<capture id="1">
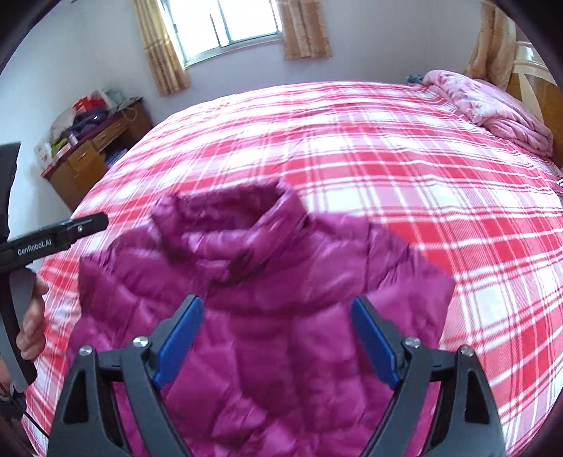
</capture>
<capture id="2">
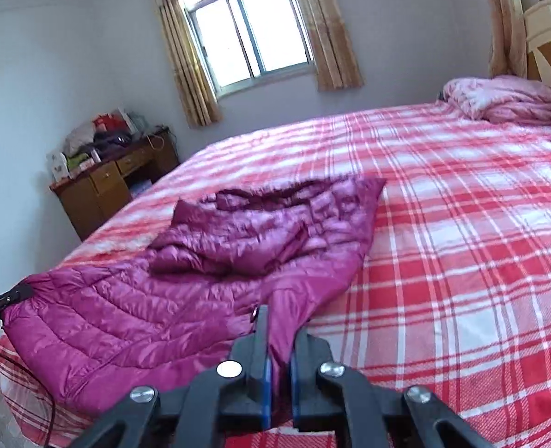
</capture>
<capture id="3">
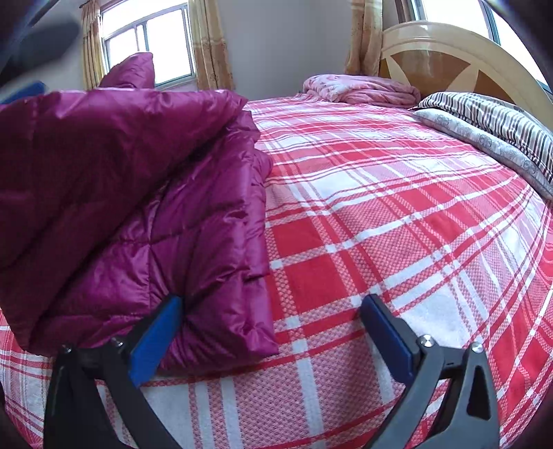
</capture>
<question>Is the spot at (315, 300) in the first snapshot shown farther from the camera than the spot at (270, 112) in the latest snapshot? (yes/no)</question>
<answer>No</answer>
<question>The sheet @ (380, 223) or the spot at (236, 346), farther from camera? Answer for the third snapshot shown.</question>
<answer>The sheet @ (380, 223)</answer>
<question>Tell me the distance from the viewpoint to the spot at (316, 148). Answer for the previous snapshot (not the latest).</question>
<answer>920 millimeters</answer>
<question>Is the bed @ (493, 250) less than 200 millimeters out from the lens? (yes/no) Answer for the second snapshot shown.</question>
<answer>No</answer>
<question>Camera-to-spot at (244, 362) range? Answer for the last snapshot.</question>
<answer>89 millimeters</answer>
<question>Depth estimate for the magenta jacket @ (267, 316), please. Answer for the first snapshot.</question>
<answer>174 millimeters</answer>
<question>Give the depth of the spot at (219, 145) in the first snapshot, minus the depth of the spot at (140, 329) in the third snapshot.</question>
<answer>398 millimeters</answer>
